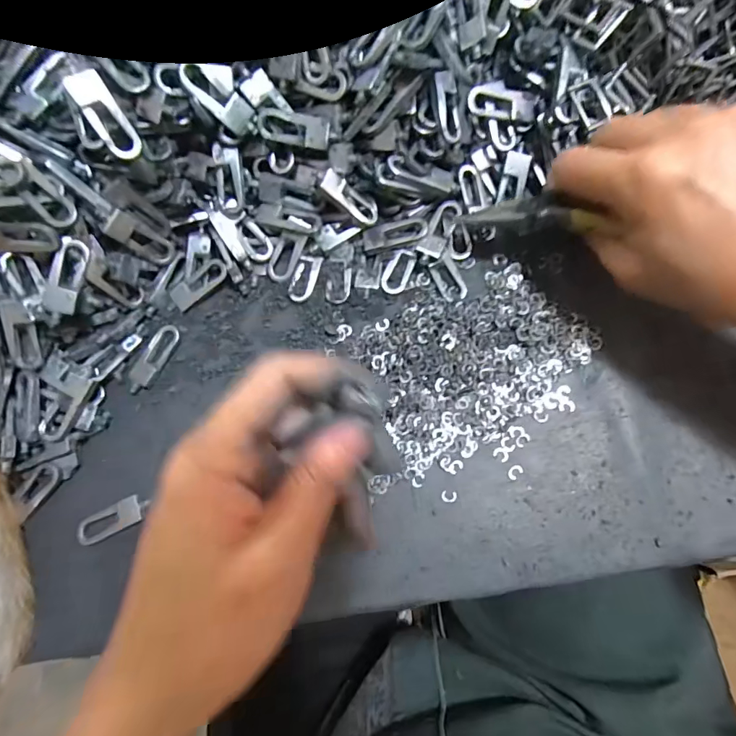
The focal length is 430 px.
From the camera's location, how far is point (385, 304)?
10.11 inches

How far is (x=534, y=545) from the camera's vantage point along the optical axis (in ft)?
0.724

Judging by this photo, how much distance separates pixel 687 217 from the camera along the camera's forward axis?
167 millimetres

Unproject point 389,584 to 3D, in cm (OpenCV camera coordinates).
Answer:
(1.1, 11.3, 22.6)

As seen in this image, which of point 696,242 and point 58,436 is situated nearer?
point 696,242

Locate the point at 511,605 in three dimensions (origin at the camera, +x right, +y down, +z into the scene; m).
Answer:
(0.116, 0.192, 0.349)

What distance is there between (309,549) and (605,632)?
0.289m

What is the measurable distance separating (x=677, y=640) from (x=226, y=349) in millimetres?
365

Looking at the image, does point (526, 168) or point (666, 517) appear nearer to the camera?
point (666, 517)

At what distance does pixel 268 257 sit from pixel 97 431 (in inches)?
5.57

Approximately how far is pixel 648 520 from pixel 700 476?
0.117ft

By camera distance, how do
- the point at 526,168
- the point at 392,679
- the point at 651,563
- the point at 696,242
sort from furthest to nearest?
the point at 392,679
the point at 526,168
the point at 651,563
the point at 696,242

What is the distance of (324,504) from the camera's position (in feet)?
0.497

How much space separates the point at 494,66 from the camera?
0.829 feet

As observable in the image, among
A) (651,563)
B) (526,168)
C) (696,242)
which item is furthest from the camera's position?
(526,168)

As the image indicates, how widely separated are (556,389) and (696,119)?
131mm

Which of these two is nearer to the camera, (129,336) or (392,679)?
(129,336)

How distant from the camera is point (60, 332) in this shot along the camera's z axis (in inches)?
9.78

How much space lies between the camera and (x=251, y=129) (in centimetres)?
23.2

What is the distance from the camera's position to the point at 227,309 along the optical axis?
0.263 m

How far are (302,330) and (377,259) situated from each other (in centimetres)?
6.2

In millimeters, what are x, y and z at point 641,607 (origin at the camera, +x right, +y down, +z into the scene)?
(200, 175, 316)

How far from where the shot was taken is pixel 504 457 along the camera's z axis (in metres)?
0.232
